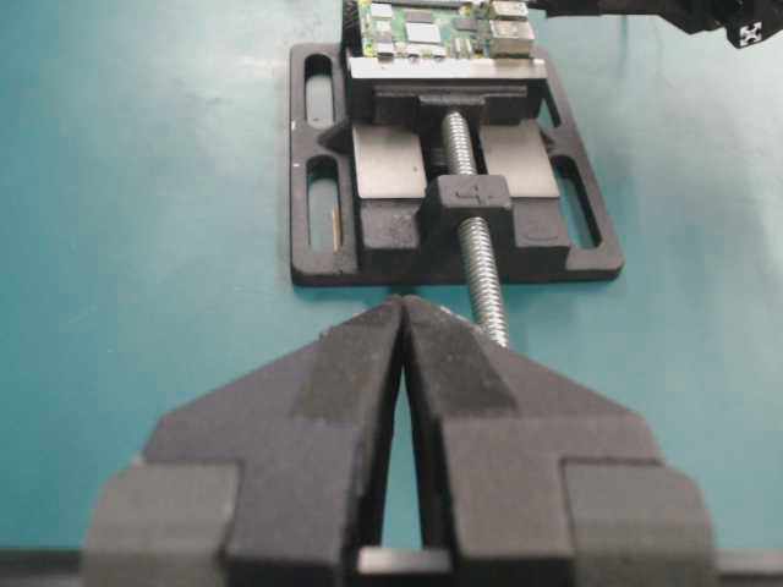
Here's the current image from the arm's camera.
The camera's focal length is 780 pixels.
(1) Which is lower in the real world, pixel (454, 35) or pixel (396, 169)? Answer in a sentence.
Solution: Pixel (396, 169) is lower.
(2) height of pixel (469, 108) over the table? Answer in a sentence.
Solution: Its height is 1.8 in.
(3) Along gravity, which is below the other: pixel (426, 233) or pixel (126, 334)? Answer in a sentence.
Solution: Pixel (126, 334) is lower.
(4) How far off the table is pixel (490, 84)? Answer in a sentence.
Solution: It's 2.1 in up.
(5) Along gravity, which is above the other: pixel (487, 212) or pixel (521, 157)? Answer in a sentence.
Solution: It's pixel (487, 212).
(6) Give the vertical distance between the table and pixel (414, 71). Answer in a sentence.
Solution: It's 2.2 in up.
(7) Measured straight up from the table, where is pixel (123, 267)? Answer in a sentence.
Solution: It's 0.0 in up.
